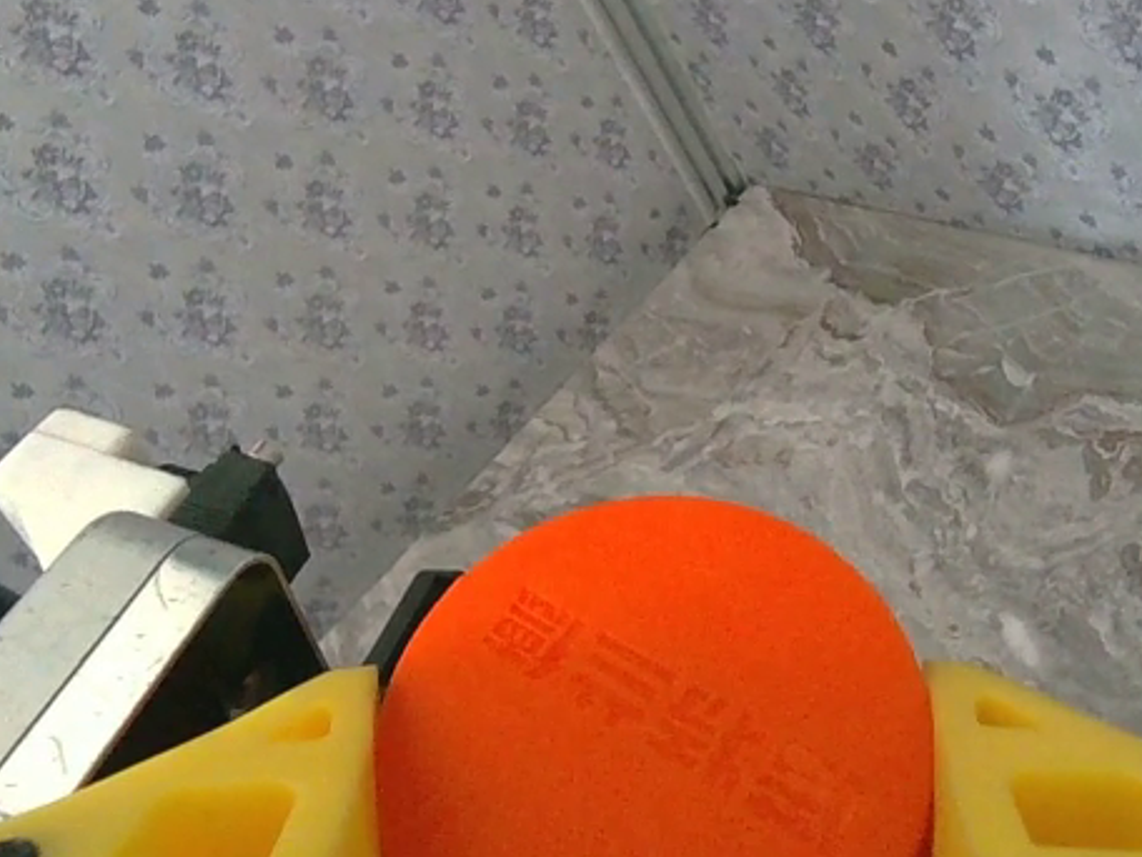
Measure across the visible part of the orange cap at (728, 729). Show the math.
True span ≈ 4.7 cm
Endpoints: (379, 729), (930, 729)
Span in pixels = 930 - 379 = 551 px
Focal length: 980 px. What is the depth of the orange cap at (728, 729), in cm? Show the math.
Distance = focal length × true span / span in pixels = 980 × 4.7 / 551 = 8.4 cm
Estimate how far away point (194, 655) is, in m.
0.110
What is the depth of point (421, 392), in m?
0.824
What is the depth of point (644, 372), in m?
0.787
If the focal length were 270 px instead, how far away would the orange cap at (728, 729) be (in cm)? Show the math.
Distance = focal length × true span / span in pixels = 270 × 4.7 / 551 = 2.3 cm
